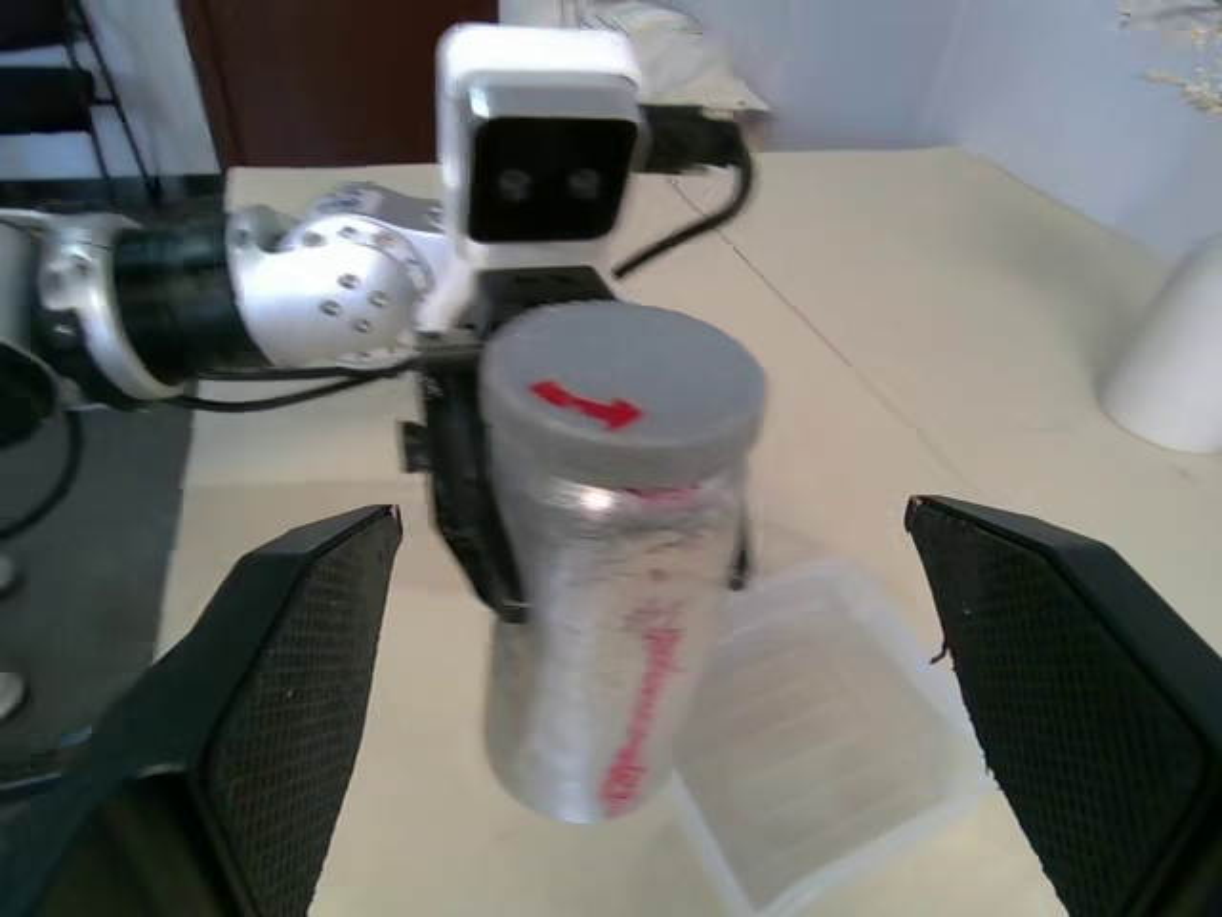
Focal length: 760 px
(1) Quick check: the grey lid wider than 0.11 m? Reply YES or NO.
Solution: NO
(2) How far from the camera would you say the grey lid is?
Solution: 0.118 m
